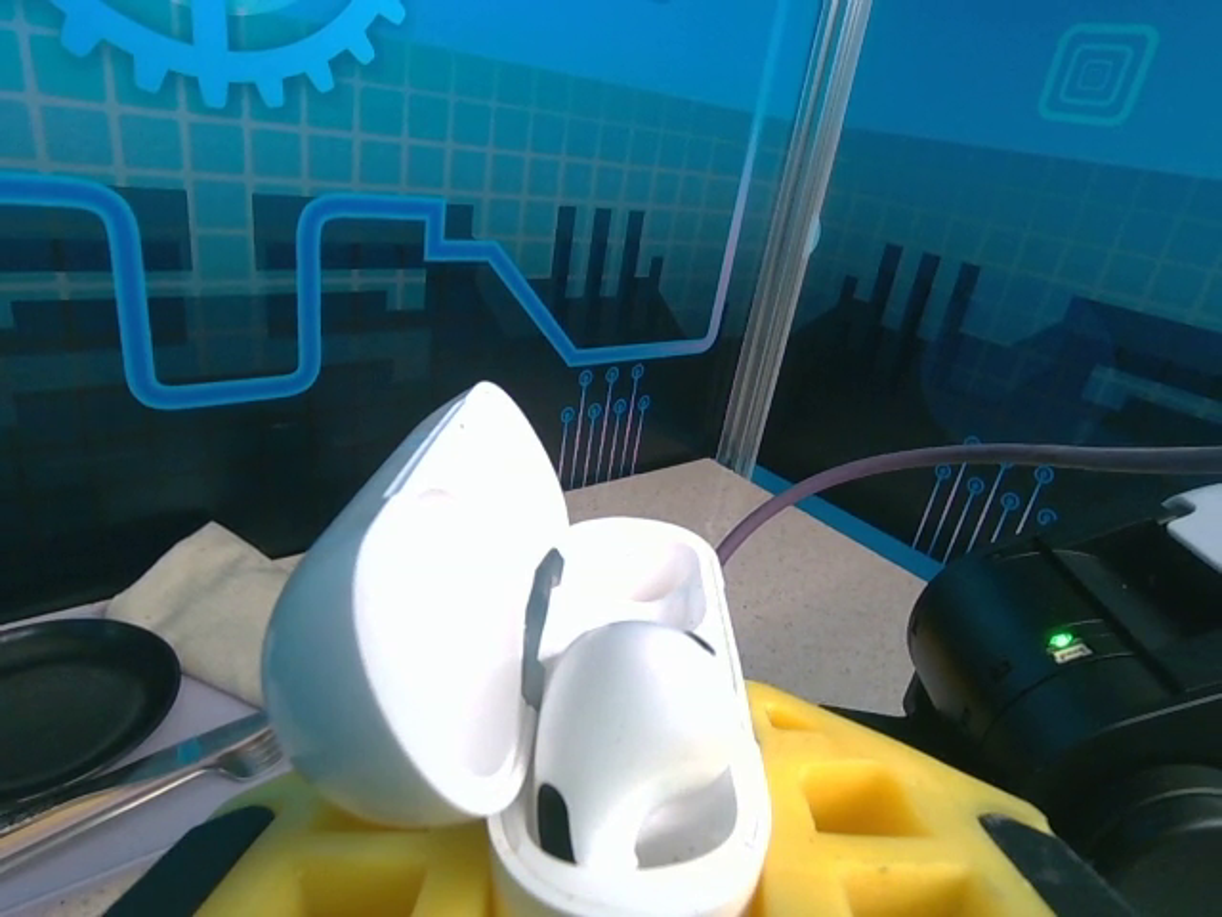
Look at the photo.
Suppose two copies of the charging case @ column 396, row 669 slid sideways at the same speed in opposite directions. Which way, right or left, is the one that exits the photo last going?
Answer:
right
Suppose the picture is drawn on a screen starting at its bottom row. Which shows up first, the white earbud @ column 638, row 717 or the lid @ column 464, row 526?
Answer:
the white earbud
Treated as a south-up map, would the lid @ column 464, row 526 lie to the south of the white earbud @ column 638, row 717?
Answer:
yes
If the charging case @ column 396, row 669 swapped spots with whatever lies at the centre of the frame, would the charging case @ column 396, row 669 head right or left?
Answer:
right
